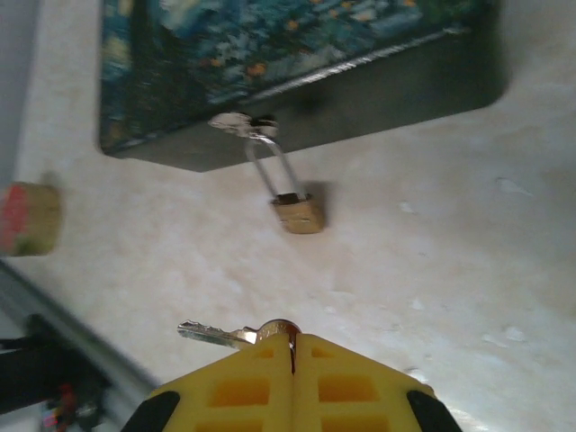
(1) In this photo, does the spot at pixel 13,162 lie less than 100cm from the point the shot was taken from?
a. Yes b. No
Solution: a
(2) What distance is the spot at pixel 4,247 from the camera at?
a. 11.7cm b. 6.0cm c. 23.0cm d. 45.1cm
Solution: d
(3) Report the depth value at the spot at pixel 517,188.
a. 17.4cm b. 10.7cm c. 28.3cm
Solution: a
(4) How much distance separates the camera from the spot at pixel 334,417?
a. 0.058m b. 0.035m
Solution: a
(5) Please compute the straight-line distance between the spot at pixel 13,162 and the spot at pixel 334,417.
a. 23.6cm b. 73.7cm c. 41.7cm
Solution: b
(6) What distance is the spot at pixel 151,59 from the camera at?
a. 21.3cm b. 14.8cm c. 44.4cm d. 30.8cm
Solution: a
